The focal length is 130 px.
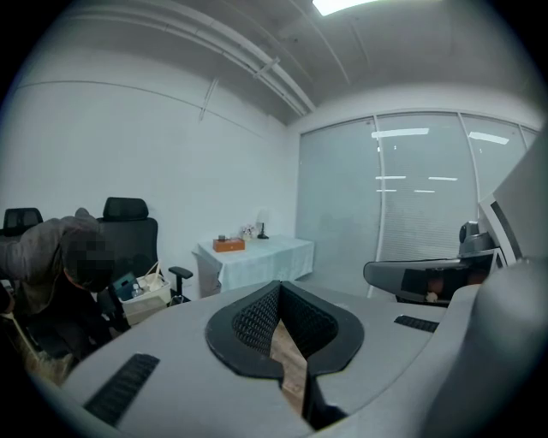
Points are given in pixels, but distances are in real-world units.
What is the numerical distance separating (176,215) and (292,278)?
1.306 metres

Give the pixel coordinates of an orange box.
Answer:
(229, 245)

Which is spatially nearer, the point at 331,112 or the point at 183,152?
the point at 183,152

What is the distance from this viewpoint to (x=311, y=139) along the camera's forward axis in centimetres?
169.5

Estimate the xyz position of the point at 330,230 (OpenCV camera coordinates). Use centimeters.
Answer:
(65.3, 14.7, 153.5)

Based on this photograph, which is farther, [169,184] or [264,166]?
[264,166]

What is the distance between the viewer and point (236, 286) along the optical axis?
802mm

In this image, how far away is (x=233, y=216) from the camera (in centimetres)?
141.1

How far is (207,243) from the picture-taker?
3.772ft

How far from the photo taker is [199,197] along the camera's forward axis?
111.5cm

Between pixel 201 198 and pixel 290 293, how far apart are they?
4.269 feet

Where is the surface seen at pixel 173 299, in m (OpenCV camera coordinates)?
(-0.717, 0.562, 0.666)

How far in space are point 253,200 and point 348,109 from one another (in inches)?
71.26

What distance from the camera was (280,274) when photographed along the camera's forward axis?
3.808ft

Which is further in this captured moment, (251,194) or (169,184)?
(251,194)

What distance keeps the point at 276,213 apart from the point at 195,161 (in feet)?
4.167

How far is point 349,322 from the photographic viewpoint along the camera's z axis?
0.162 ft

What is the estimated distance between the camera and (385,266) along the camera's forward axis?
0.392 feet
